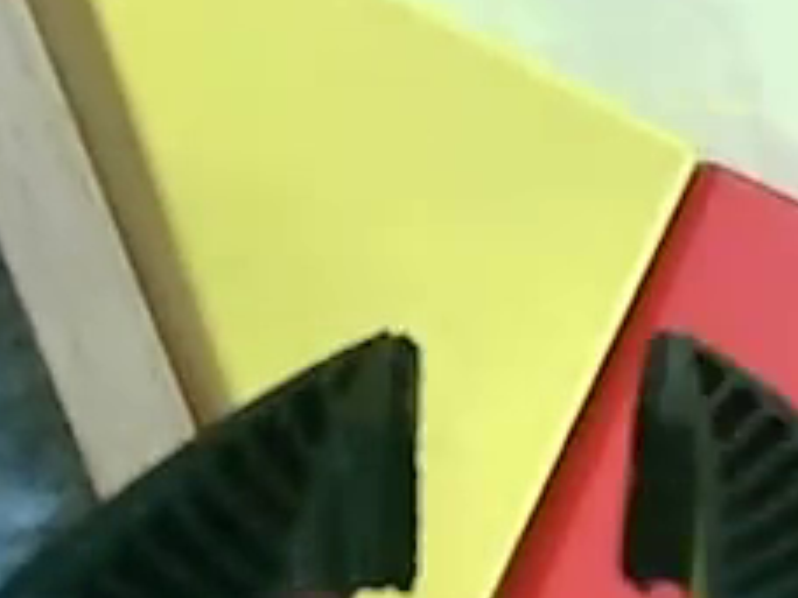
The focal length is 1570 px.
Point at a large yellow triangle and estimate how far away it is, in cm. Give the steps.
Location: (330, 166)
Endpoints: (165, 329), (640, 123)
Span in pixels = √((640 - 165)² + (329 - 123)²) = 518 px
Physical span ≈ 4.8 cm
Distance from the camera = focal length × physical span / span in pixels = 1570 × 4.8 / 518 = 14.5 cm
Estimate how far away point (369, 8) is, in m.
0.15
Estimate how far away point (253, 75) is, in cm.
14.3
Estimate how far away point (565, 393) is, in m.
0.15
